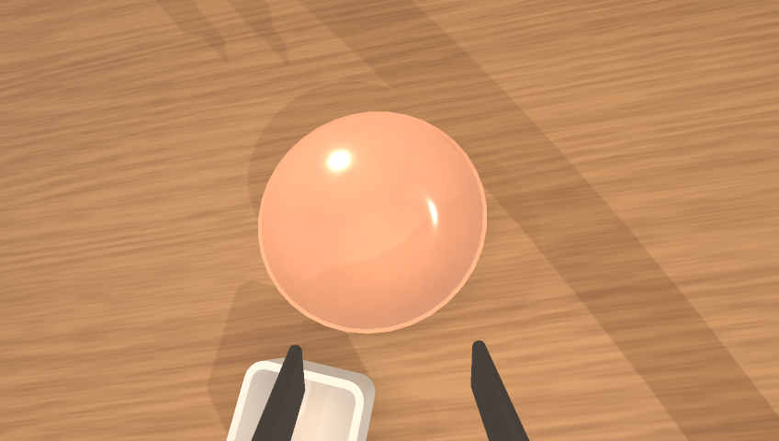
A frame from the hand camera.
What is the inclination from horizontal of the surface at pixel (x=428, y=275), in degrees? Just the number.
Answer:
39
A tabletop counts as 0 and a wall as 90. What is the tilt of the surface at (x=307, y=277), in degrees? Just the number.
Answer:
47
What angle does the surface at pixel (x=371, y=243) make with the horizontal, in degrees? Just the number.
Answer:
0
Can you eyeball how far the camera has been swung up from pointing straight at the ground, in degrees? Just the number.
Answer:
18
